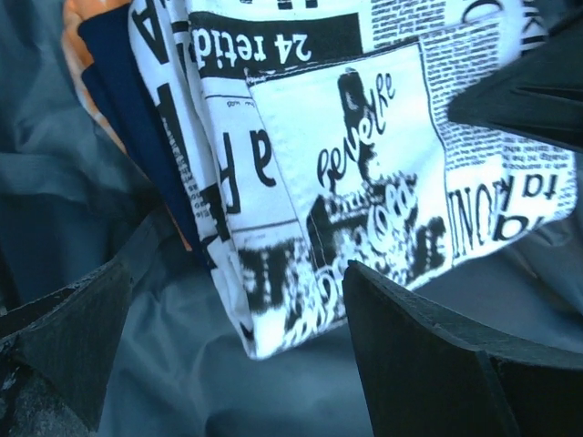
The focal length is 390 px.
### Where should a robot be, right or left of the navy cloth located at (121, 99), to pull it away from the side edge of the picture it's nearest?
right

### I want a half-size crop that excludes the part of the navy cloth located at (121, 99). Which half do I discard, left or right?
left

